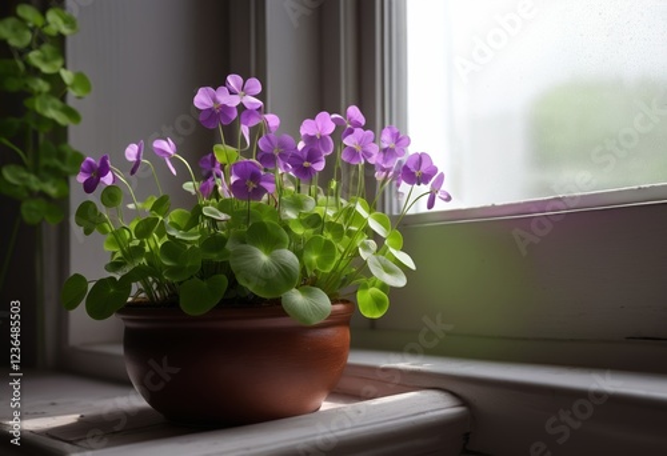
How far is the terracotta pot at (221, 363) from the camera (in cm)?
69.6
